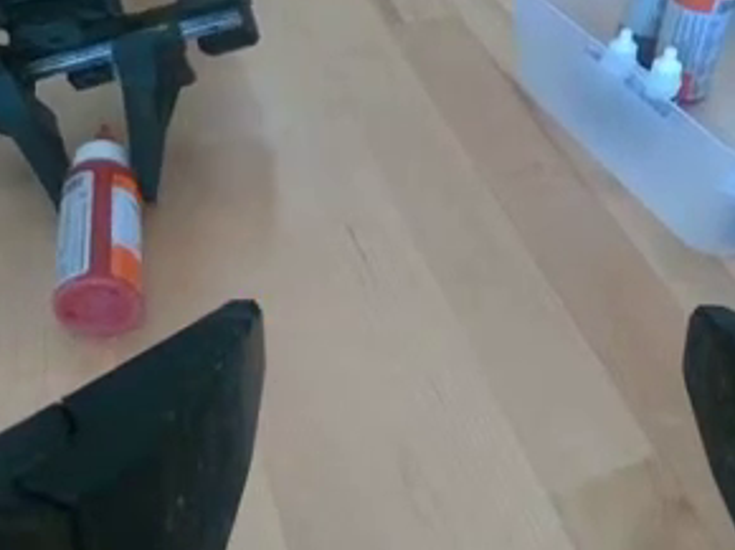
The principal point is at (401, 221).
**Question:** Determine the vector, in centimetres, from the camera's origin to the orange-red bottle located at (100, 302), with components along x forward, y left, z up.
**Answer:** (33.7, 12.3, -3.7)

